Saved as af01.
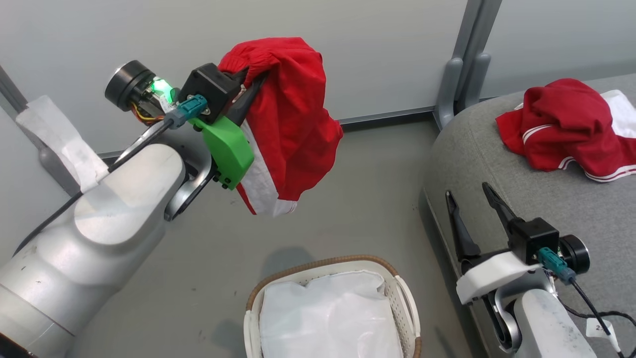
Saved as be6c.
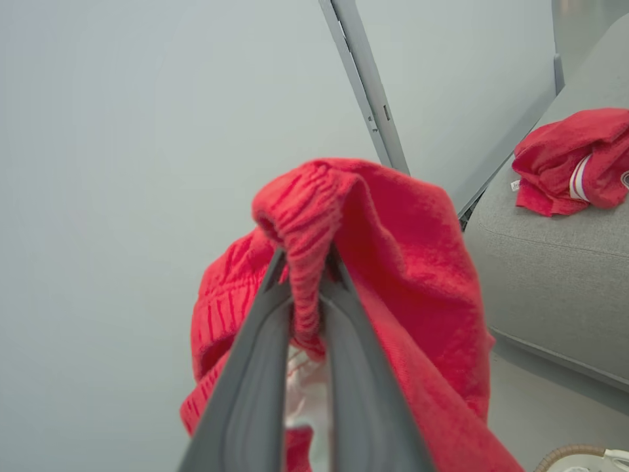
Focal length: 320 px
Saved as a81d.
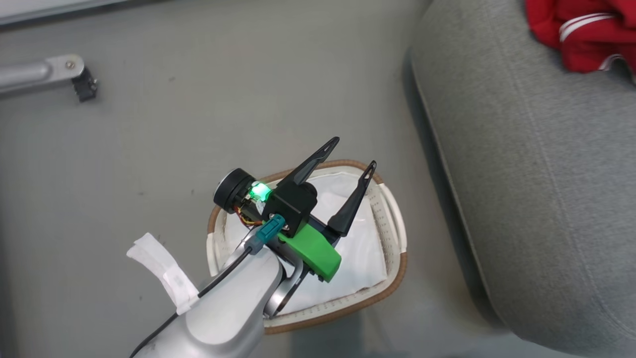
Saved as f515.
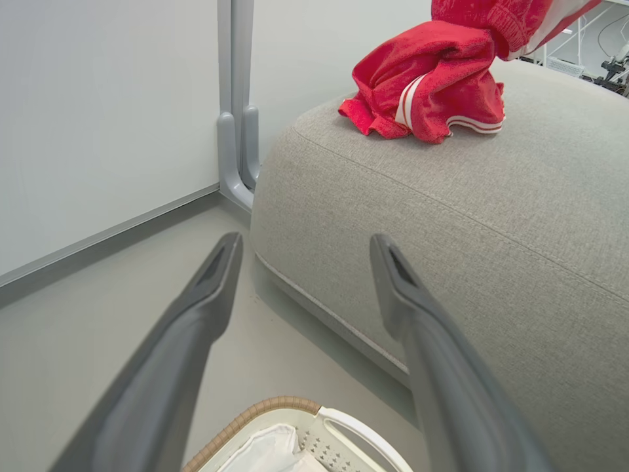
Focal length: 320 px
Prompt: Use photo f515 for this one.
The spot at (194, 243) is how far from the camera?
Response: Close to 63.0 centimeters.

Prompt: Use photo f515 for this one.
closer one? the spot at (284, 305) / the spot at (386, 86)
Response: The spot at (386, 86) is closer.

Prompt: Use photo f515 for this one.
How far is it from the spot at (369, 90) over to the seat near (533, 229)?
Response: 24.6 centimeters

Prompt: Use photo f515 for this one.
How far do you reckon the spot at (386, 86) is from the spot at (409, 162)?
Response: 9.6 centimeters or so.

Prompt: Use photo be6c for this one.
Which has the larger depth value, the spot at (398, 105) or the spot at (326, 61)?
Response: The spot at (398, 105) is further.

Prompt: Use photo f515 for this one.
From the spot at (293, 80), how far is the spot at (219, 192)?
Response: I get 30.6 centimeters.

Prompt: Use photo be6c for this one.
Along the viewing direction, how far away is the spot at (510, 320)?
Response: Approximately 56.4 centimeters.

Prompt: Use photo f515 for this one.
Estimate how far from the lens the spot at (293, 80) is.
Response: Maybe 73.6 centimeters.

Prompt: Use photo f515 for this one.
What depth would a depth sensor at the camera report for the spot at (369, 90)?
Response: 41.3 centimeters from the camera.

